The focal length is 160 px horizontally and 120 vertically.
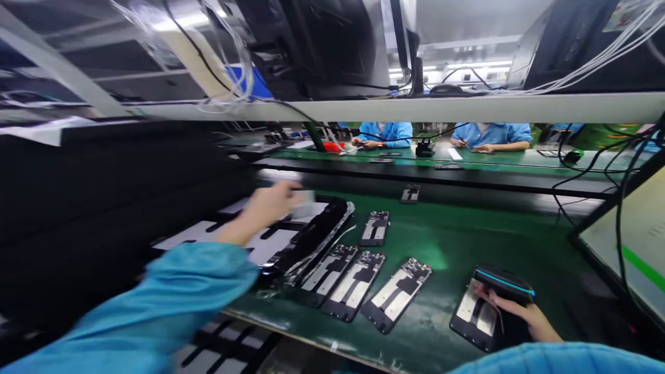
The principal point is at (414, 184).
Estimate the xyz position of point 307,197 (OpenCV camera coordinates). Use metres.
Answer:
(-0.261, 0.043, 0.398)

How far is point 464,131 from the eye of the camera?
4.524 feet

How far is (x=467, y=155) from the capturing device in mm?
1172

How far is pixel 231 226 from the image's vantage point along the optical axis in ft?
0.926

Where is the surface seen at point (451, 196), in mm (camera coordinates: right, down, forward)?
(158, 68, 692)

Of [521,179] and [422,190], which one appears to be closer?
[422,190]

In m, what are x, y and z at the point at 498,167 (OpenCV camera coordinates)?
(0.546, -0.149, 1.060)

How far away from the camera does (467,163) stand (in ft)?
3.423

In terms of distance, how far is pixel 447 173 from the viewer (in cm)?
97.3

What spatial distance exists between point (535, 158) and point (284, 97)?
135.6 centimetres

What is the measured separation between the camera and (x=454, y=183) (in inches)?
31.61

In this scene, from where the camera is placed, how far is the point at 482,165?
3.398 ft

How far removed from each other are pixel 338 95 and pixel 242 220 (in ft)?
1.608

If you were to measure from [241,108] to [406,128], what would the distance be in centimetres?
108.6

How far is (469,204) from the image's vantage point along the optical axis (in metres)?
0.650

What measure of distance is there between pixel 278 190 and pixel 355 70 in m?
0.516

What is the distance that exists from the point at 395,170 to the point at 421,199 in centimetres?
52.8

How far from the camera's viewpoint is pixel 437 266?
1.350ft

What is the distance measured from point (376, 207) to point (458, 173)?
58.1 centimetres
